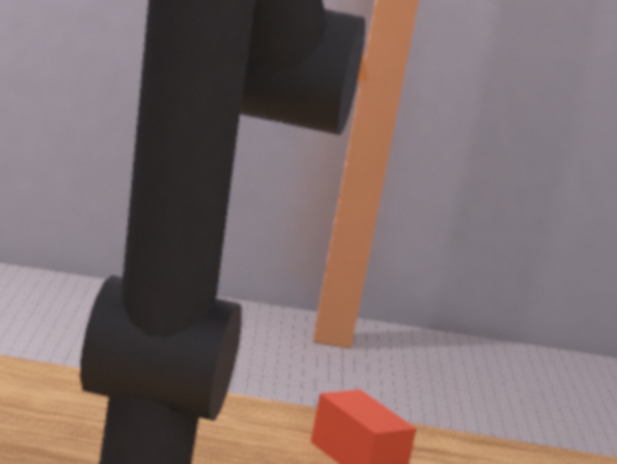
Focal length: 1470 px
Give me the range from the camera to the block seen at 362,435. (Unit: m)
It's roughly 1.37 metres from the lens.
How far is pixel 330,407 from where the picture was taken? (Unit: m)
It's about 1.41 metres away.
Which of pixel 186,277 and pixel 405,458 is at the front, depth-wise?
Pixel 186,277 is the nearer one.
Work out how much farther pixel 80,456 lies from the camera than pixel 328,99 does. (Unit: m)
Looks like 0.20 metres.
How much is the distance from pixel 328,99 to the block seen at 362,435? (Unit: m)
Roughly 0.38 metres.
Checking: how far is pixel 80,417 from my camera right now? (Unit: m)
1.40 metres or so.
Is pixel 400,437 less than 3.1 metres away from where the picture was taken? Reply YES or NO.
YES
